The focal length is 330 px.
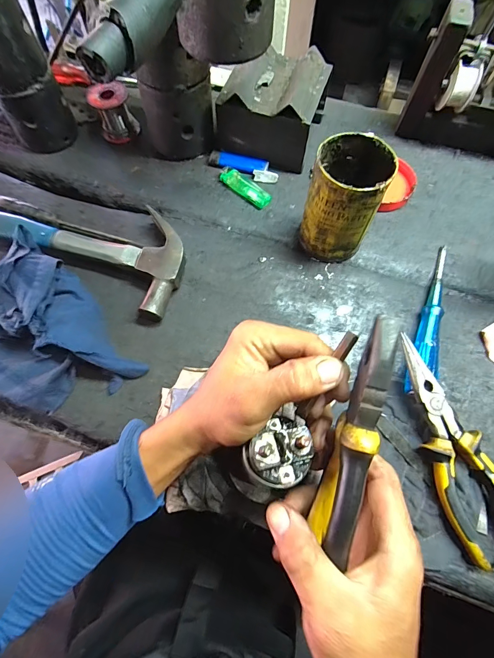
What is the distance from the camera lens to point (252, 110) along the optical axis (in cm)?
40.3

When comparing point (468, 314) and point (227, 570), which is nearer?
point (468, 314)

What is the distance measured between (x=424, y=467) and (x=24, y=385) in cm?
38.1

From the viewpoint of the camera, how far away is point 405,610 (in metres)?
0.18

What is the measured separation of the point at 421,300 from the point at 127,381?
0.34m

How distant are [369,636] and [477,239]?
428 mm

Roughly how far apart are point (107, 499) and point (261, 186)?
0.40 m

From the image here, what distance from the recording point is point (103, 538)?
0.851 ft

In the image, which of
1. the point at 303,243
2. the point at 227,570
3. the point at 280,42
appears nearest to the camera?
the point at 303,243

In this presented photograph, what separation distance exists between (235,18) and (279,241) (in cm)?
21.1

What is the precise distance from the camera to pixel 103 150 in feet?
1.58

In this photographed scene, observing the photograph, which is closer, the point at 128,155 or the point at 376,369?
the point at 376,369

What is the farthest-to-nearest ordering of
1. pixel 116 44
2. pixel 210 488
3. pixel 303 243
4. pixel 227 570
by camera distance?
1. pixel 227 570
2. pixel 303 243
3. pixel 210 488
4. pixel 116 44

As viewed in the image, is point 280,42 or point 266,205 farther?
point 280,42

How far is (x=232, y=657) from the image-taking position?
1.178 feet

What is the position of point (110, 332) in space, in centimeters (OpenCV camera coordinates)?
(-14.8, 0.3, 36.3)

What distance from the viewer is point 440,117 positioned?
45.1 cm

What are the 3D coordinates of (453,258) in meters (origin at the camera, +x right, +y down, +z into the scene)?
(0.248, -0.085, 0.402)

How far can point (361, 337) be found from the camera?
36.7 centimetres

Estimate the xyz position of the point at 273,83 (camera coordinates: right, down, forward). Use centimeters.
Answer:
(3.4, -30.8, 42.0)

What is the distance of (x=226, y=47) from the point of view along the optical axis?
0.30m

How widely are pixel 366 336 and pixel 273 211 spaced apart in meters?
0.20

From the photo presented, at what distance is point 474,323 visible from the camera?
0.38 metres
